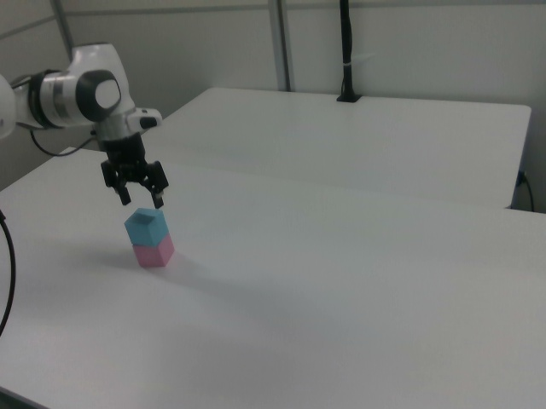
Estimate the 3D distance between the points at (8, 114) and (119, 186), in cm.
41.9
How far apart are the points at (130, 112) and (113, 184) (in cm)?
19.1
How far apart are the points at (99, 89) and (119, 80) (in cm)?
8.4
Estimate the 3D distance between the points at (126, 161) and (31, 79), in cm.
22.5
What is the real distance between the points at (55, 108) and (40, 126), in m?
0.069
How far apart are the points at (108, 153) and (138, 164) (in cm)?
6.2
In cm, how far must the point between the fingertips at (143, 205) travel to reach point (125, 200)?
4.6
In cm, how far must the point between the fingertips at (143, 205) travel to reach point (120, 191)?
5.9
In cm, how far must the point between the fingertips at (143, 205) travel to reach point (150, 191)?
6.6
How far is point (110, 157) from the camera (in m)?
1.043
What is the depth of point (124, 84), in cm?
99.0
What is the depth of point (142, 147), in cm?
105.7
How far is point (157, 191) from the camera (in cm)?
106.4
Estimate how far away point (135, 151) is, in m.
1.040
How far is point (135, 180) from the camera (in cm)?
107.1
